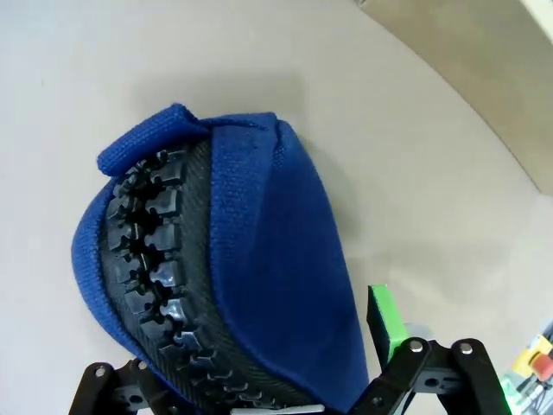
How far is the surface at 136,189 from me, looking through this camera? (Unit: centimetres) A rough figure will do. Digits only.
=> 8
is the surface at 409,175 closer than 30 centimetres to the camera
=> Yes
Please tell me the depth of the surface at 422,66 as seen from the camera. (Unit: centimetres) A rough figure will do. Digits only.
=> 14
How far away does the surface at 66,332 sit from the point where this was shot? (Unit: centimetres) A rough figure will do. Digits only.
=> 16
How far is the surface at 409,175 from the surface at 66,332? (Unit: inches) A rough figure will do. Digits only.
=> 9
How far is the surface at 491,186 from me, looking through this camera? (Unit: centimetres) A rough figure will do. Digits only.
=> 16
